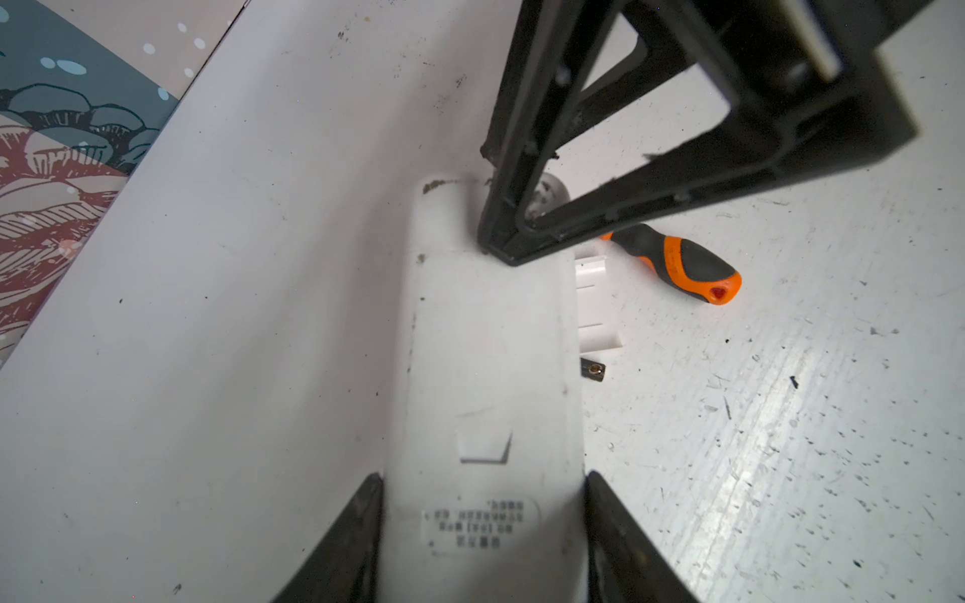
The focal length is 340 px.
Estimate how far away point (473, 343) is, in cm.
9.4
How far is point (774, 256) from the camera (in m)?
0.20
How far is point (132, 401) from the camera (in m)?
0.26
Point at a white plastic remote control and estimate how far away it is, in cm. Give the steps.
Pixel: (485, 339)
Endpoints: (394, 387), (580, 395)
Size in the image = √((580 − 394)² + (395 − 387)²) = 186 px
Physical size ≈ 5.0 cm
Distance = focal length × physical size / size in the image = 340 × 5.0 / 186 = 9.1 cm
